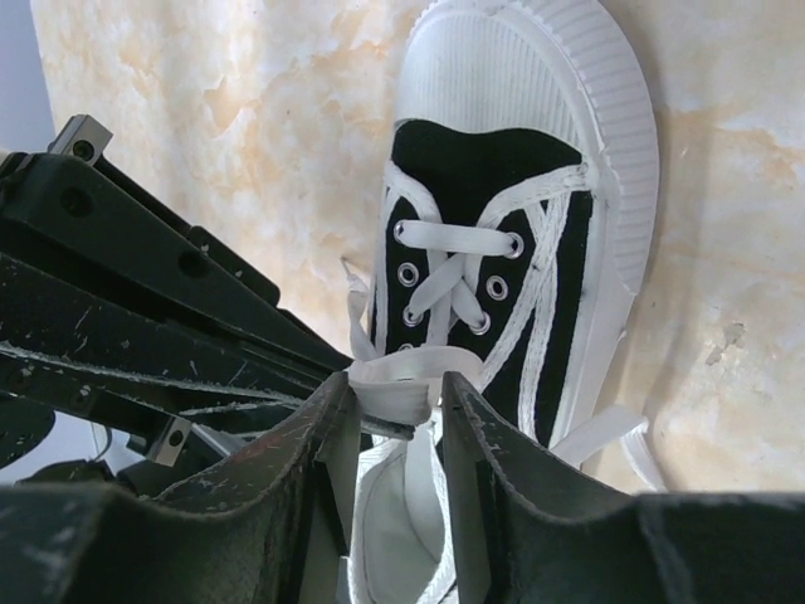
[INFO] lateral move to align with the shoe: 39 millimeters right
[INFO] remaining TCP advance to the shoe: 63 millimeters
